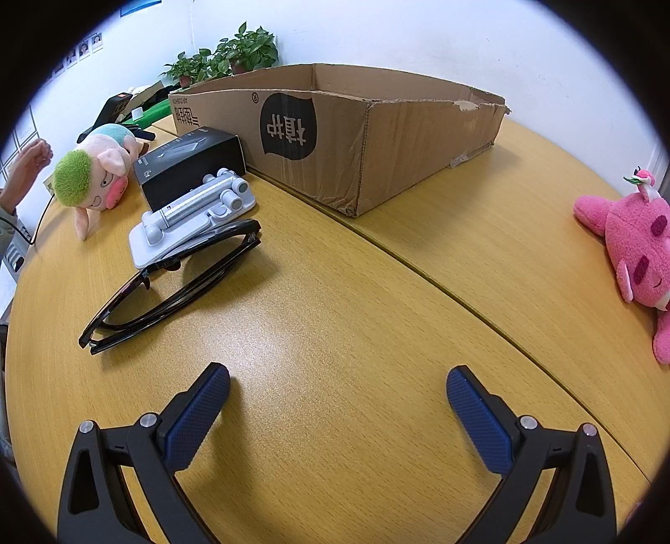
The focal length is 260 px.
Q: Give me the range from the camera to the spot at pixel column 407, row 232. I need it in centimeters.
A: approx. 17.9 cm
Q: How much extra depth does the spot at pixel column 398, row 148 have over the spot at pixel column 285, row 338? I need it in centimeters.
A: approx. 2.4 cm
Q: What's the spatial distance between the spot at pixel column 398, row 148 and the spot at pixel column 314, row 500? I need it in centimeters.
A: approx. 20.9 cm
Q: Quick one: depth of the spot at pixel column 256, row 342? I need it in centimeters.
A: approx. 13.0 cm
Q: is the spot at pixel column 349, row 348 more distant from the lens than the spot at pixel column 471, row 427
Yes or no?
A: yes
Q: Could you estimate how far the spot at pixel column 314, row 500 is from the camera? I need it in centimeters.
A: approx. 8.3 cm
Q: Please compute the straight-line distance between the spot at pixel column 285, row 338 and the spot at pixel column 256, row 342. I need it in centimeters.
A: approx. 1.6 cm
